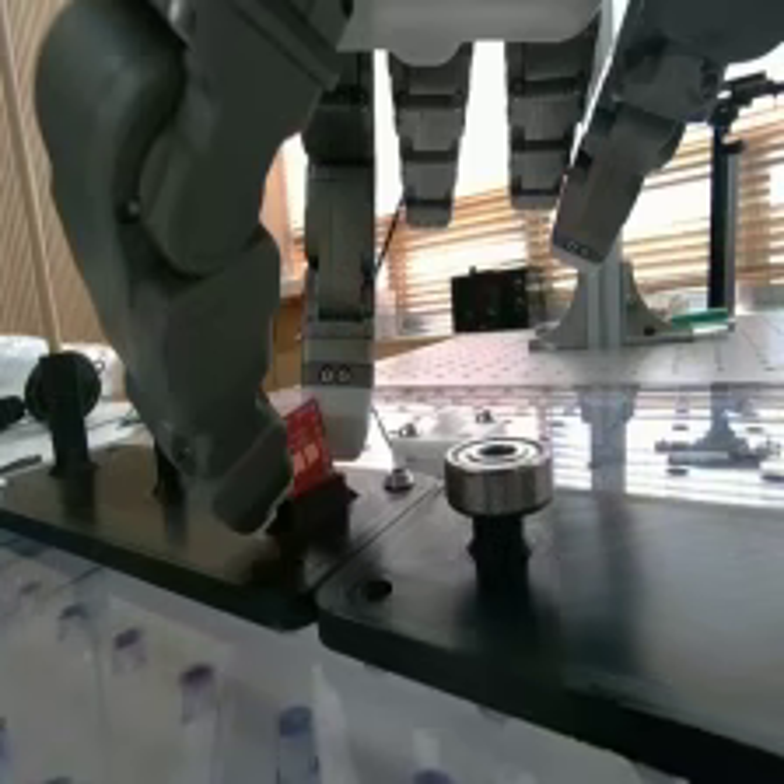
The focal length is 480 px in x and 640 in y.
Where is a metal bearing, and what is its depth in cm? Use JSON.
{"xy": [488, 477], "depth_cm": 9.7}
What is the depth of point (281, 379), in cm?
350.9
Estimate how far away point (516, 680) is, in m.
0.07
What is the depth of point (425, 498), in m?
0.14
